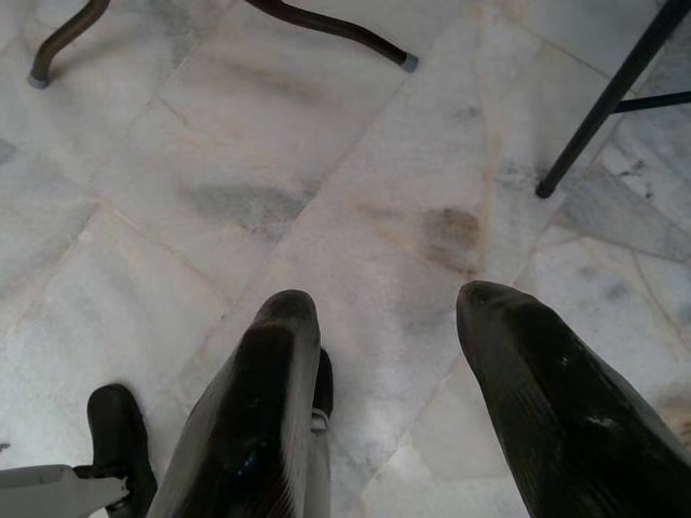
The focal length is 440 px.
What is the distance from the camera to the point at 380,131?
2.234 ft

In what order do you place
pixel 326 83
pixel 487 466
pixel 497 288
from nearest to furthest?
pixel 497 288 < pixel 487 466 < pixel 326 83

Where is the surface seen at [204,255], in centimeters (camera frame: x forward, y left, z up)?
(66.4, 21.5, -0.2)

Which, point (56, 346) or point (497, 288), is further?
point (56, 346)

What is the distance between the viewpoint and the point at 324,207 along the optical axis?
667 mm

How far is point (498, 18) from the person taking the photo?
2.285 feet

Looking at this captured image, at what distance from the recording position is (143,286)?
0.659 meters

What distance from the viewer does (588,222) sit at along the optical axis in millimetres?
655

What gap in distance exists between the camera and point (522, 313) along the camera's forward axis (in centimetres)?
7.5

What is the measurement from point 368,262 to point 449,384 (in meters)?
0.212

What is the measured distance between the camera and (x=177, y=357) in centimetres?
64.0

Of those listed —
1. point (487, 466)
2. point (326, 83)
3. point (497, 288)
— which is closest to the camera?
point (497, 288)

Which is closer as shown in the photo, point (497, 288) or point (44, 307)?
point (497, 288)

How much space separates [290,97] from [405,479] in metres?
0.599

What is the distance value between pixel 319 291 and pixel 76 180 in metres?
0.431

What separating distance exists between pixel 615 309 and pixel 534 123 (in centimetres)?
30.4

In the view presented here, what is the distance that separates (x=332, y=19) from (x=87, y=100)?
42.4cm

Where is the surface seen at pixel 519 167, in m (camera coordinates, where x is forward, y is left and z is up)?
(0.666, -0.269, 0.133)

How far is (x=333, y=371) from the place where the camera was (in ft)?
2.078

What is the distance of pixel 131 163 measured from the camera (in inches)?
27.20

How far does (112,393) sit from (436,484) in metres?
0.478

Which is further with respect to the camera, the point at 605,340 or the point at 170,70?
the point at 170,70

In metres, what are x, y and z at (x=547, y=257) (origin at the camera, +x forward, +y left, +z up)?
(0.646, -0.303, -0.005)
